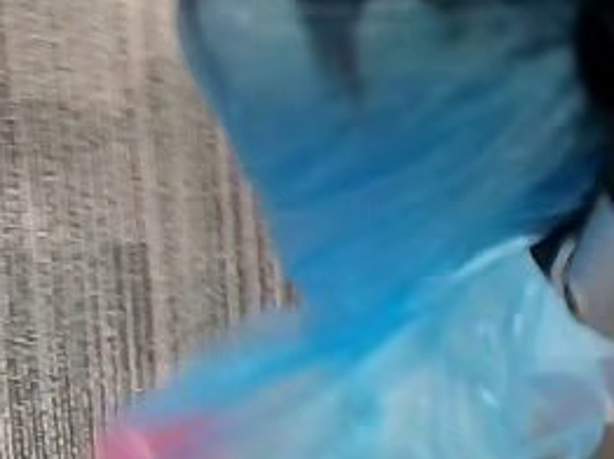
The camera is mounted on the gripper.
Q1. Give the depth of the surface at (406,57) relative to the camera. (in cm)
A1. 8.5 centimetres.

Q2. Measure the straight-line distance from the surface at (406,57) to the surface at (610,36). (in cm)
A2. 3.0 centimetres or so.

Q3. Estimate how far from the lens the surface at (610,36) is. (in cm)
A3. Estimated at 6.0 centimetres.

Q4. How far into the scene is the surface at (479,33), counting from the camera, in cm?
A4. 8.1 centimetres from the camera.

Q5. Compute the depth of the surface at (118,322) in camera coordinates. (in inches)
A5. Around 21.6 inches.

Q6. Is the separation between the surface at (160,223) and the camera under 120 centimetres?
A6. Yes.

